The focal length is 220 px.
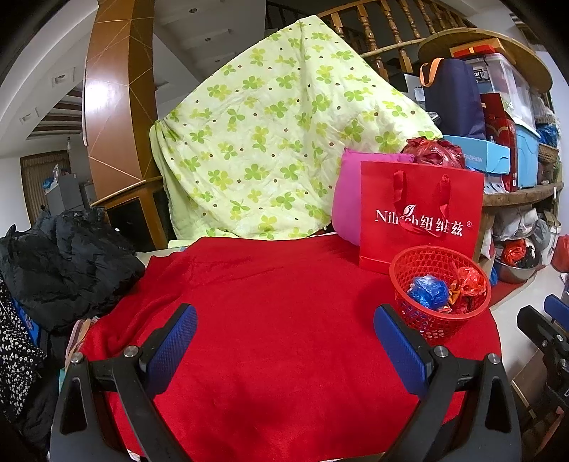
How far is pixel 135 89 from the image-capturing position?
78.2 cm

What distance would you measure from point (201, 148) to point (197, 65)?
10.288 feet

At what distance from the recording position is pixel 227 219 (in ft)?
3.501

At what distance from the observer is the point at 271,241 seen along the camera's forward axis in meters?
0.972

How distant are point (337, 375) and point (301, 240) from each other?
66.0cm

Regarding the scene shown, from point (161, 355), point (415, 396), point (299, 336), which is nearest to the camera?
point (161, 355)

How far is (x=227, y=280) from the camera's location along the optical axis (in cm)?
74.7

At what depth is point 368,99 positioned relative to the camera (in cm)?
71.6

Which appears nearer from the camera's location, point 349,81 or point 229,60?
point 349,81

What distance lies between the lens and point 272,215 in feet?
3.636

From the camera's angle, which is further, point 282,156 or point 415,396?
point 282,156

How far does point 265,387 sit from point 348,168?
768mm

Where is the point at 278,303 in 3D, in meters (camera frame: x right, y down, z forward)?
(-0.014, 0.166, 0.593)

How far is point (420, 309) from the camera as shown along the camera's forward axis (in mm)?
299

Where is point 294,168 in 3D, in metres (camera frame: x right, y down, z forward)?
(0.060, -0.415, 1.151)

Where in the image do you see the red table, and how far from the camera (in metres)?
[277, 284], 0.676 metres

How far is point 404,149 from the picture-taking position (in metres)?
0.624

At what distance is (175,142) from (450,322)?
1.393m
